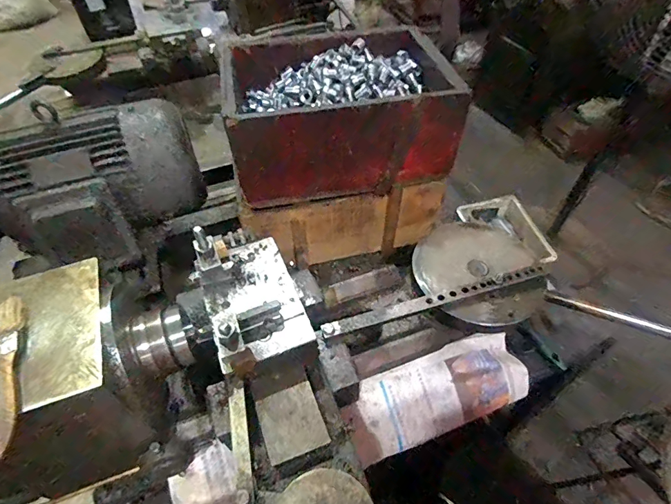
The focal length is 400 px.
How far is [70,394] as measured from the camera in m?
0.324

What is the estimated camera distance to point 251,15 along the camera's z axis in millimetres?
1175

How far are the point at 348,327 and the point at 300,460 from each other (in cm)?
17.3

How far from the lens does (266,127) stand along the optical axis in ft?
1.877

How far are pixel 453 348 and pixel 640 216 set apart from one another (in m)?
1.869

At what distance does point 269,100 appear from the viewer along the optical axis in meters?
0.664

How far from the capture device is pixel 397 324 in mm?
580

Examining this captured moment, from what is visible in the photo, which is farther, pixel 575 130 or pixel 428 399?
pixel 575 130

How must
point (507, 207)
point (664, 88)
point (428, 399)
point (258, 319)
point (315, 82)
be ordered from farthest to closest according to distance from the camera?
1. point (664, 88)
2. point (507, 207)
3. point (315, 82)
4. point (428, 399)
5. point (258, 319)

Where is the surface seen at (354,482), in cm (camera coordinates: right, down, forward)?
(1.9, 22.7, 38.6)

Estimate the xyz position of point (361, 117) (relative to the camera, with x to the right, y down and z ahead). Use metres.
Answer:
(0.037, -0.189, 0.585)

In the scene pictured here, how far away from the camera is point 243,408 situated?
1.424ft

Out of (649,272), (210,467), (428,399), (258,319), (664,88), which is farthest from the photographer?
(664,88)

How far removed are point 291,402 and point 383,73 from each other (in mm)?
529

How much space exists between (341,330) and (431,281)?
6.35 inches

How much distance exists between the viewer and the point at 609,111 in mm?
2158

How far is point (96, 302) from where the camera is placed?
387 mm

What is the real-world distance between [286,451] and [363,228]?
43.0cm

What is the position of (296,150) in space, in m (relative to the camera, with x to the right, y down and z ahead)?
(-0.058, -0.150, 0.608)

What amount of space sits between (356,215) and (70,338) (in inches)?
18.83

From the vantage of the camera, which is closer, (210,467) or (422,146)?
(210,467)

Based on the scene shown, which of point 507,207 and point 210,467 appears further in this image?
point 507,207

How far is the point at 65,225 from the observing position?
0.596m
